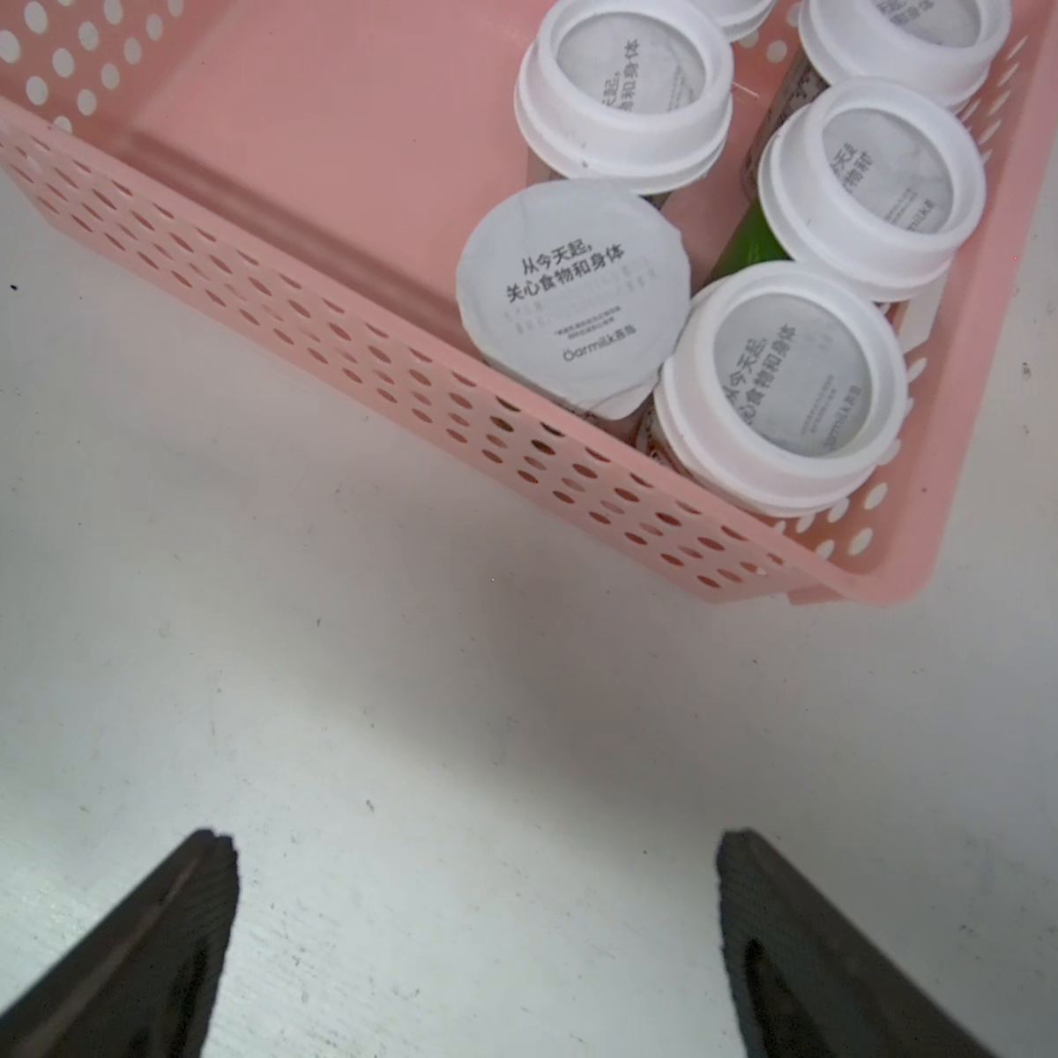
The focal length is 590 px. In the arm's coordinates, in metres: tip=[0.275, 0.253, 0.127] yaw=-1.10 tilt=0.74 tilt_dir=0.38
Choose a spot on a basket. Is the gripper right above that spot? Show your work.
Basket: at (279, 152)
Spot straight below the gripper: (436, 778)
Offset right in the picture ≈ -0.076 m
Offset up in the picture ≈ 0.245 m
Picture right, in the arm's axes = (cos(yaw), sin(yaw)) = (cos(-1.10), sin(-1.10)) = (0.454, -0.891)
Picture up, in the arm's axes = (-sin(yaw), cos(yaw)) = (0.891, 0.454)
Move = offset right × picture right + offset up × picture up = -0.076 × (0.454, -0.891) + 0.245 × (0.891, 0.454) = (0.184, 0.179) m
Target = tip + move = (0.275, 0.253) + (0.184, 0.179) = (0.459, 0.432) m
Length of the move = √(0.184² + 0.179²) = 0.257 m
Lined up (within 0.02 m)? 0.257 ≥ 0.02, so no
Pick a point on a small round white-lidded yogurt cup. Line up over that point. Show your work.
Small round white-lidded yogurt cup: at (778, 398)
Spot straight below the gripper: (436, 778)
Offset right in the picture ≈ 0.096 m
Offset up in the picture ≈ 0.105 m
Picture right, in the arm's axes = (cos(yaw), sin(yaw)) = (cos(-1.10), sin(-1.10)) = (0.454, -0.891)
Picture up, in the arm's axes = (-sin(yaw), cos(yaw)) = (0.891, 0.454)
Move = offset right × picture right + offset up × picture up = 0.096 × (0.454, -0.891) + 0.105 × (0.891, 0.454) = (0.137, -0.038) m
Target = tip + move = (0.275, 0.253) + (0.137, -0.038) = (0.412, 0.215) m
Length of the move = √(0.137² + (-0.038)²) = 0.142 m
Lined up before the move (within 0.02 m)? 0.142 ≥ 0.02, so no
